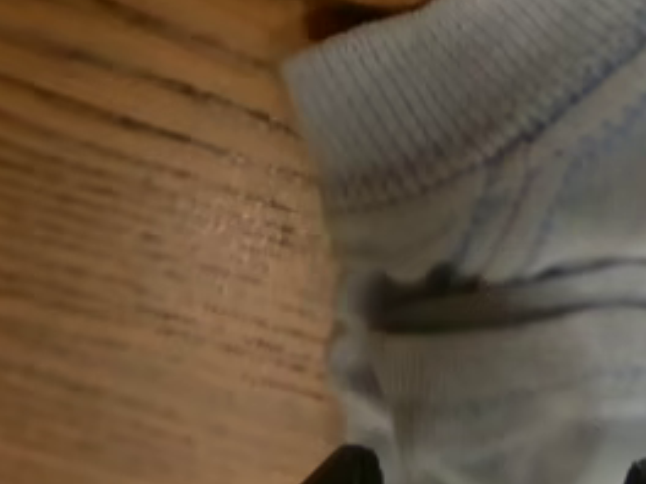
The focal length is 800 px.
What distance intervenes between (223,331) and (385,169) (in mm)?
35

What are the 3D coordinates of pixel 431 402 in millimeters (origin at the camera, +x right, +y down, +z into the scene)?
(16, 23, 115)

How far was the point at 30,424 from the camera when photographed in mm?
130

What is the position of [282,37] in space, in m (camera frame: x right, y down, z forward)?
(-0.004, -0.022, 0.090)

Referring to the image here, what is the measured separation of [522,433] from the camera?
115 mm

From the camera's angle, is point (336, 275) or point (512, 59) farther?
point (336, 275)

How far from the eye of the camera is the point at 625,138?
0.090 meters

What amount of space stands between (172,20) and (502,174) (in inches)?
1.62

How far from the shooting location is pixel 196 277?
111 millimetres

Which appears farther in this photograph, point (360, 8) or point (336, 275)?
point (336, 275)

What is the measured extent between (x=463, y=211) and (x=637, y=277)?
2.6cm

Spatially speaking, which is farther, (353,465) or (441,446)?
(441,446)

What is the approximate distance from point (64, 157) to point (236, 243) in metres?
0.022

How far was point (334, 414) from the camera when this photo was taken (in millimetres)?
122

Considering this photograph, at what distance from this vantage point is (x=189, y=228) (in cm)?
10.6

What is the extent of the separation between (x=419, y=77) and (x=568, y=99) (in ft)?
0.058

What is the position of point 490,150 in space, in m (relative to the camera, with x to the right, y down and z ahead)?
(0.020, -0.011, 0.094)

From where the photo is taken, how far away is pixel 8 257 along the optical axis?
11.2 centimetres

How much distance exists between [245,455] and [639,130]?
78mm

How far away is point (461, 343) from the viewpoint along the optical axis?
0.110 m

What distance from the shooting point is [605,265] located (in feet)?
0.330
